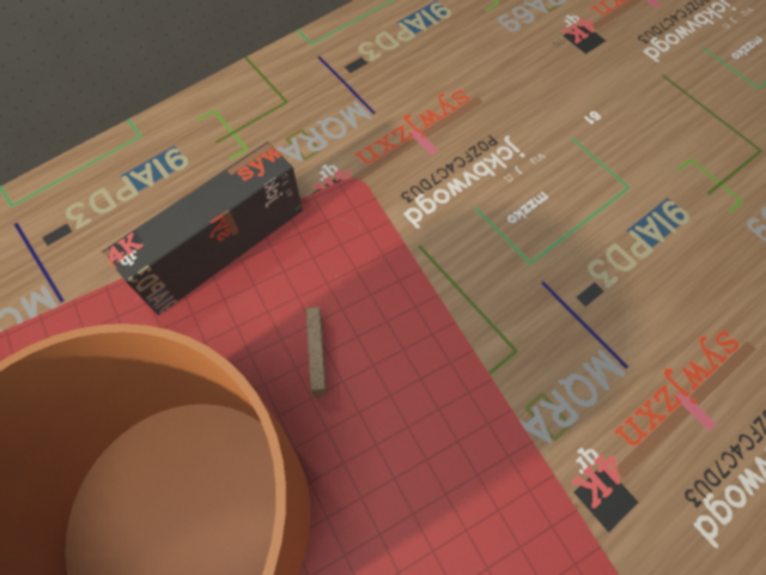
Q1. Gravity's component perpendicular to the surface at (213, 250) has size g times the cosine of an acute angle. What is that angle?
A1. 90 degrees

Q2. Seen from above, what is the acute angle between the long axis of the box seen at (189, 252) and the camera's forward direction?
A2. 46 degrees

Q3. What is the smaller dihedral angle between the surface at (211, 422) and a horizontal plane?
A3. 0 degrees

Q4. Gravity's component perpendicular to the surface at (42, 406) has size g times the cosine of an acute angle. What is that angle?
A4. 89 degrees

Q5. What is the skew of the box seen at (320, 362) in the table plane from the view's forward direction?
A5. 8 degrees

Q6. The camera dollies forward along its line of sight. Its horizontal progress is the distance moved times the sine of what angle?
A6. 24 degrees

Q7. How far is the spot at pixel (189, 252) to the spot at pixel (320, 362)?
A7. 0.110 metres

